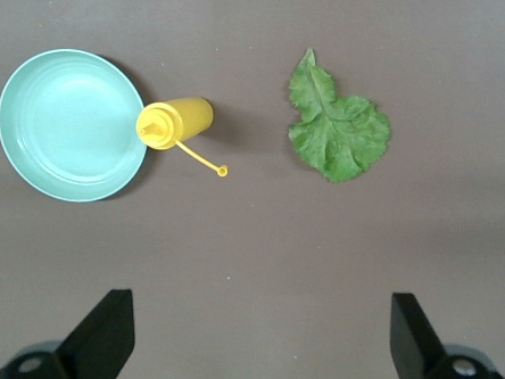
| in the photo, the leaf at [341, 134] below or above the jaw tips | above |
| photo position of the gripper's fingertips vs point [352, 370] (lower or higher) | higher |
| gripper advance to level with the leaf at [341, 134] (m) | 0.41 |
